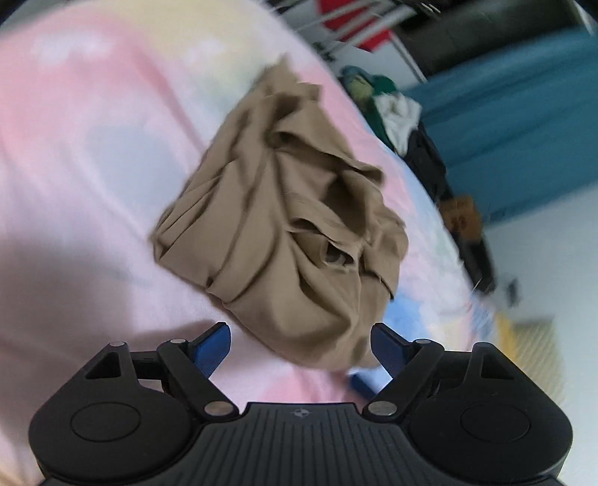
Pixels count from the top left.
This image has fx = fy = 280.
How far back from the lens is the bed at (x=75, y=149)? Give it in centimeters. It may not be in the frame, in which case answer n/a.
Around 11.6 cm.
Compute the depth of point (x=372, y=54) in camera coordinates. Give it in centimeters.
Around 129.0 cm.
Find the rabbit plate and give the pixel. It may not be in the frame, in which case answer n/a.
n/a
